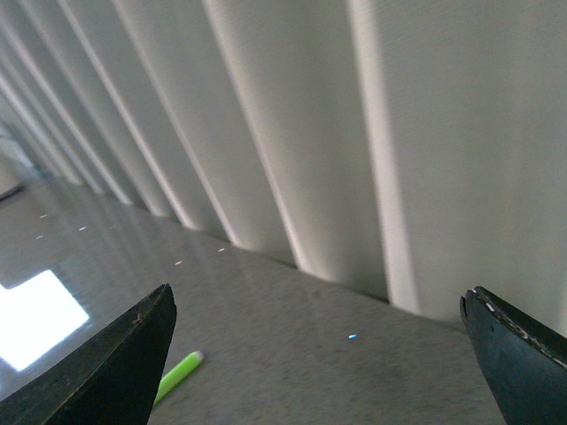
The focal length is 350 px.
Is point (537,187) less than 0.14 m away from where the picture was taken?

no

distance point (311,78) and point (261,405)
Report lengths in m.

0.322 m

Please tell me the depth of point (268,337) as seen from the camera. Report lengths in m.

0.419 m

